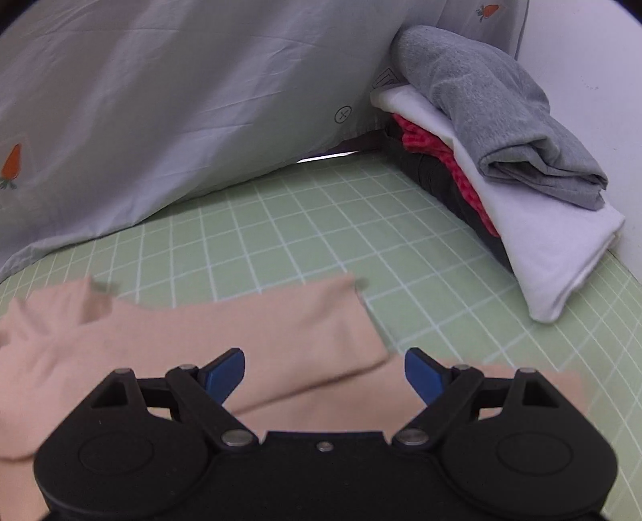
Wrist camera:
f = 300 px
- Is the peach garment at <201, 341> nearer than 30 cm to the camera or not? (yes/no)
- Yes.
- What distance separates the spot at pixel <285, 188> from the camera?
- 36.2 cm.
- how far between the spot at pixel <275, 178> and the peach garment at <201, 341>
- 25.3 cm.
- The spot at pixel <101, 243> or the spot at pixel <393, 505>, which one's closer?
- The spot at pixel <393, 505>.
- Say the depth of the spot at pixel <161, 442>.
- 4.8 cm.
- camera to the spot at pixel <460, 204> distance pls
- 29.3 cm.
- Can you see whether the spot at pixel <314, 215> or the spot at pixel <275, 178> is farther from the camera?
- The spot at pixel <275, 178>.
